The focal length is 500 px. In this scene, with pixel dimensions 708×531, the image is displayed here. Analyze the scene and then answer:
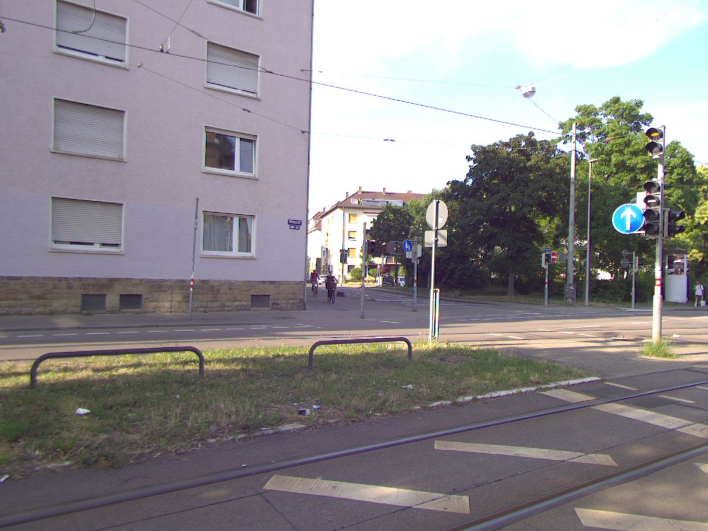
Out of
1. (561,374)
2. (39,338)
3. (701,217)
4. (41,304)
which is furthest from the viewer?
(701,217)

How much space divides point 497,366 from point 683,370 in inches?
133

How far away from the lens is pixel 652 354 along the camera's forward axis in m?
9.76

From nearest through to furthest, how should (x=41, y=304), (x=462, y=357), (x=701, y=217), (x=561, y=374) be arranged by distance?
(x=561, y=374), (x=462, y=357), (x=41, y=304), (x=701, y=217)

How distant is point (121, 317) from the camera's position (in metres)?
14.6

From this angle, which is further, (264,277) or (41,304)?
(264,277)

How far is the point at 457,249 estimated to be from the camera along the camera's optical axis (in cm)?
4335

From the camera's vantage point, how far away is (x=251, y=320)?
15.6 metres

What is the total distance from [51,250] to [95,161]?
117 inches

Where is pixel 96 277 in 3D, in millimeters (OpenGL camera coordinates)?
(-8163, -369, -15919)

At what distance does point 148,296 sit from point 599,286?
30.8 m

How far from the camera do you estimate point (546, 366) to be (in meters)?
7.79

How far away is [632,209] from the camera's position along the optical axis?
1058 cm

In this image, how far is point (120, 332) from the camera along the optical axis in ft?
37.0

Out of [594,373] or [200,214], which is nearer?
[594,373]

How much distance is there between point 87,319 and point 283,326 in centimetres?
546

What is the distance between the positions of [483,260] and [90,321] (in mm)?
39548

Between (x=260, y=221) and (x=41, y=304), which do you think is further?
(x=260, y=221)

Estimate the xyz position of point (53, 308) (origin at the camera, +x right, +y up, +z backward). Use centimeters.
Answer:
(-914, -125, -1529)

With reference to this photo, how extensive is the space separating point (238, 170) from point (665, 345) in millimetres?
14369

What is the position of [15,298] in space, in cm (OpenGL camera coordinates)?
(-992, -94, -1472)

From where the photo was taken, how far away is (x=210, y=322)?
14.4 m

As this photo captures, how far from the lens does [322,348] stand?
344 inches
